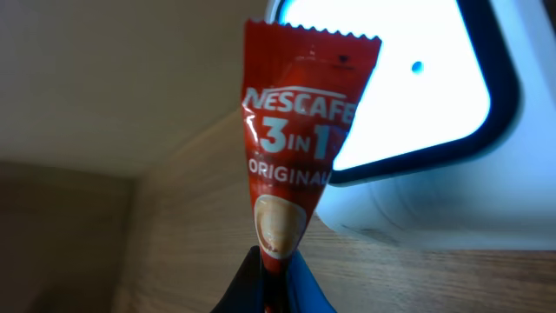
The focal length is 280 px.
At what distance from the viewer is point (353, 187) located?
0.11 metres

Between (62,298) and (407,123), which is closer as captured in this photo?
(407,123)

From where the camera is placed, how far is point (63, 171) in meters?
0.73

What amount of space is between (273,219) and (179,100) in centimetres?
30.5

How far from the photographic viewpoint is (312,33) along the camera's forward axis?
0.215 ft

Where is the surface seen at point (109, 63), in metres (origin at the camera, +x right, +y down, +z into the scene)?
(-0.160, -0.089, 0.270)

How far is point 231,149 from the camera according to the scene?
34.2 centimetres

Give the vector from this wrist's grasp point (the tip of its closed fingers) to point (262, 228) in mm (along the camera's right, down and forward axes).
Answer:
(-3, -16, -22)

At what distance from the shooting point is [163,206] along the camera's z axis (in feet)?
1.68

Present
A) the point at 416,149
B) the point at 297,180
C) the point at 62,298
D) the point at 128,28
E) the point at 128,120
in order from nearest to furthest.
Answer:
the point at 297,180, the point at 416,149, the point at 128,28, the point at 128,120, the point at 62,298

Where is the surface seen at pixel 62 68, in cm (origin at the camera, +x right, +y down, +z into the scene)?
(-21.3, -8.7, 27.9)

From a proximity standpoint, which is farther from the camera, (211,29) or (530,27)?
(211,29)

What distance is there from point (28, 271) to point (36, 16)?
0.70 meters

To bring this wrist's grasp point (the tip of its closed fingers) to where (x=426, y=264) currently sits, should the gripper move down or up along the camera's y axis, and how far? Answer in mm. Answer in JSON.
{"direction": "down", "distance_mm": 21}

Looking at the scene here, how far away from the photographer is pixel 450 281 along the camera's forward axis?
13.2 cm

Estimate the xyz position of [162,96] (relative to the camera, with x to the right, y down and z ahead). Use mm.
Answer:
(-134, -69, 332)

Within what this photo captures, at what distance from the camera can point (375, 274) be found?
0.535 feet

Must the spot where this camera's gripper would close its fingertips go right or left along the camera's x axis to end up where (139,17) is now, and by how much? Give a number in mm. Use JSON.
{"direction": "left", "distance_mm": 104}

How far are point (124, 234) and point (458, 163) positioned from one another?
82.0 cm

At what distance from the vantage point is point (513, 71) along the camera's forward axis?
0.235ft

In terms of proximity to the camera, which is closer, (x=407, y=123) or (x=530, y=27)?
(x=530, y=27)

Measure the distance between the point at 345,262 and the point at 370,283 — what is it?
0.069 ft

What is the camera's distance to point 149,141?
48.4 cm

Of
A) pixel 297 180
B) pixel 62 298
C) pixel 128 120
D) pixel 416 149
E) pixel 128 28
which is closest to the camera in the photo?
pixel 297 180

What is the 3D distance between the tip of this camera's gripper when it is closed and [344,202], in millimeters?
39

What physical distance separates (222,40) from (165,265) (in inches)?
14.47

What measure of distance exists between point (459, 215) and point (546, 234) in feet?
0.07
